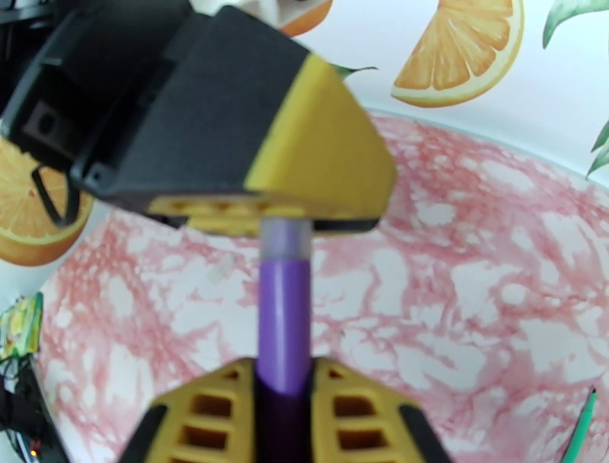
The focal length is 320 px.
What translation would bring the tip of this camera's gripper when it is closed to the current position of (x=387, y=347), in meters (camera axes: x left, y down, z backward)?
(-0.087, 0.066, -0.169)

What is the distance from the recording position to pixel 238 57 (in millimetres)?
65

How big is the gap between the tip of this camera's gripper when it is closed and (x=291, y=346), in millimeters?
23

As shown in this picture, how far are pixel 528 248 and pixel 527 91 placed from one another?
0.229m

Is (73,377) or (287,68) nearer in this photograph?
(287,68)

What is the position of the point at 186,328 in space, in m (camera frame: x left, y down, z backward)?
(0.114, 0.122, -0.328)

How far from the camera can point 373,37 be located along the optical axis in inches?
17.16

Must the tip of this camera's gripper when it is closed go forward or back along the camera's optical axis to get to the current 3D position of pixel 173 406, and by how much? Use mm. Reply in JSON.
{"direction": "back", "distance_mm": 29}

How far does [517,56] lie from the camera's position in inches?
11.49

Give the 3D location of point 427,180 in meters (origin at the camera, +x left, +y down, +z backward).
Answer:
(-0.179, -0.050, -0.376)

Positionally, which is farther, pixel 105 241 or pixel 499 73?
pixel 105 241

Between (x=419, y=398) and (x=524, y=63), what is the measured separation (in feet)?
1.399

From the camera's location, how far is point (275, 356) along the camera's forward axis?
0.243ft

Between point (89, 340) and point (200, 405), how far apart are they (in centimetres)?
39.5

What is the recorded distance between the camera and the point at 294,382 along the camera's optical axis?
7.2cm

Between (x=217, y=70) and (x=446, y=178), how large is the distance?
14.77 inches

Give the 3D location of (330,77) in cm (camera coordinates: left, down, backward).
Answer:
(-0.9, -3.0, -6.3)

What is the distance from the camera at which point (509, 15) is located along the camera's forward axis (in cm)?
25.8

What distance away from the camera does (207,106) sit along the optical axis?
6.3 centimetres

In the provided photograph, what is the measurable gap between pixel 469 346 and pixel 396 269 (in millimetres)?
114

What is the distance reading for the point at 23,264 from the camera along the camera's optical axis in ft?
1.530

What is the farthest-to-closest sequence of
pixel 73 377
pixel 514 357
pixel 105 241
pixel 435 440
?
pixel 105 241 > pixel 73 377 > pixel 514 357 > pixel 435 440

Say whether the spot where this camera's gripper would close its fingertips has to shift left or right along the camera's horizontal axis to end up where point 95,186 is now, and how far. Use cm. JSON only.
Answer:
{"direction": "left", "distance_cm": 5.1}

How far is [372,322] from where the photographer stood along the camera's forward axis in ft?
0.920

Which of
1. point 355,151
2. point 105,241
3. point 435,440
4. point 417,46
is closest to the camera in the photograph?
point 435,440

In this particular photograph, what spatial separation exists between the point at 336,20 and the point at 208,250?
423 mm
